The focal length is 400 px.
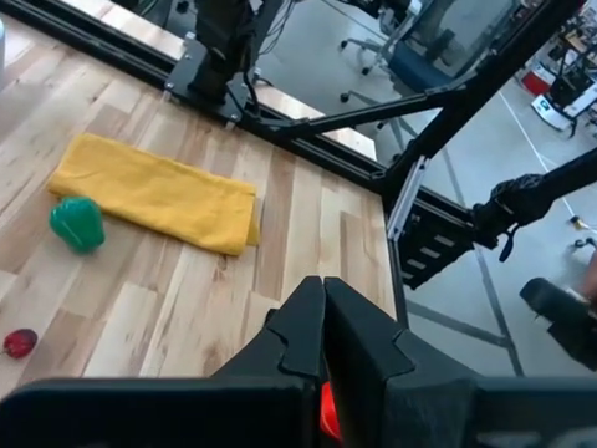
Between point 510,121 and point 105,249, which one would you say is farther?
point 510,121

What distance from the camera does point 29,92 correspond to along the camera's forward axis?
508mm

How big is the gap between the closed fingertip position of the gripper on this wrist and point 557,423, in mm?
75

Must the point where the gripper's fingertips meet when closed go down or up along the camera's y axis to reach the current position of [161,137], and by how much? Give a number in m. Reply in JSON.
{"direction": "up", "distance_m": 0.144}

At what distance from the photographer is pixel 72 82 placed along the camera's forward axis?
0.559 m

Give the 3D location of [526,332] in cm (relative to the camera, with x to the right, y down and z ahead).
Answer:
(136.3, 65.1, 240.7)

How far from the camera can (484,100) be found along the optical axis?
2.034ft

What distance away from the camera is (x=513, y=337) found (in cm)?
230.6

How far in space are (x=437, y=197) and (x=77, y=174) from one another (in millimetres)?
669

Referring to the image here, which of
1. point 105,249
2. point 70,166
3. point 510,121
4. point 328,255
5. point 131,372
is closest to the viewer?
point 131,372

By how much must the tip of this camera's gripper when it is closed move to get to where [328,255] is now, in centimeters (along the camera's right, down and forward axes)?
(3.6, 2.7, 48.6)

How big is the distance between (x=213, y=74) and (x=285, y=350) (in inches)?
25.08

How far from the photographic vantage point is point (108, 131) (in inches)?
20.98

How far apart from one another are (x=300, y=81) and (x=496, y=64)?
2.489 m

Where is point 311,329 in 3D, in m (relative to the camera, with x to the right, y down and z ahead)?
(0.002, 0.019, 0.073)

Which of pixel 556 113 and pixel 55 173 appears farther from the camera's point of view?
pixel 556 113

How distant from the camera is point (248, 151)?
65.9cm

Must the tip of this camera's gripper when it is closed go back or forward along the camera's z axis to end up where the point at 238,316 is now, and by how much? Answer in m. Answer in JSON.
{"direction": "forward", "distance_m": 0.344}

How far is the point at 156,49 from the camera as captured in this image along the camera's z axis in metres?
0.699

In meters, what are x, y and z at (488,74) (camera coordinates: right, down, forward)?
(0.277, -0.219, 0.592)

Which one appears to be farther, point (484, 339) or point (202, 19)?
point (484, 339)

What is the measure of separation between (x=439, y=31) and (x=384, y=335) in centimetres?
345.3

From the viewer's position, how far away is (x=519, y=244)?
10.366 feet

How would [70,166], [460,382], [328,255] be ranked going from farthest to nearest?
[328,255]
[70,166]
[460,382]

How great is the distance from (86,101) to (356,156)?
46.9cm

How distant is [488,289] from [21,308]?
2.616 metres

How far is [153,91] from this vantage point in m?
0.635
